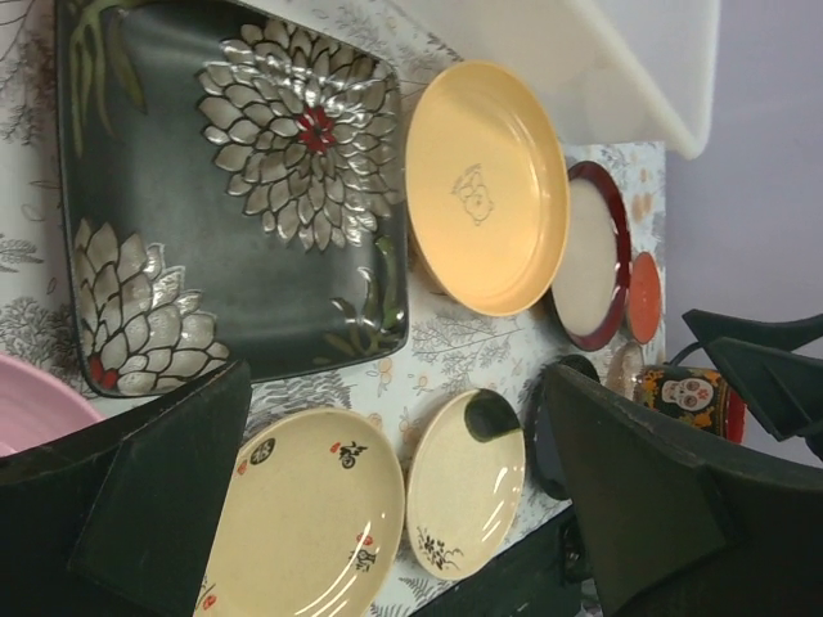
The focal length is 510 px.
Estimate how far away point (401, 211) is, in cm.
33.3
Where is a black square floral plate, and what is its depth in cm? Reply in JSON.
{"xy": [229, 135], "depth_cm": 26.5}
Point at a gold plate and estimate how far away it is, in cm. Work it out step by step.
Location: (486, 185)
Edges: (488, 63), (488, 314)
Size in pixels = 314 − 63 = 251 px
Physical size ≈ 19.3 cm
Depth = focal length × physical size ÷ size in pixels = 510 × 19.3 ÷ 251 = 39.2 cm
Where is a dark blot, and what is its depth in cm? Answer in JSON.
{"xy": [490, 417], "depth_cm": 43.2}
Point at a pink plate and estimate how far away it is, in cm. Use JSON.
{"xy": [41, 410], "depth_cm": 19.9}
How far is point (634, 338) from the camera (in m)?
0.65
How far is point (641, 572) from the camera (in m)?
0.09
